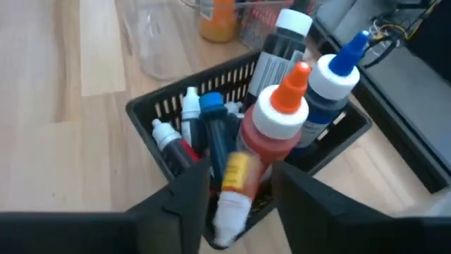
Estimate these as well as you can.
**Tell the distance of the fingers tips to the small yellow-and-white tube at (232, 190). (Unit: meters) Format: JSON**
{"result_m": 0.022}

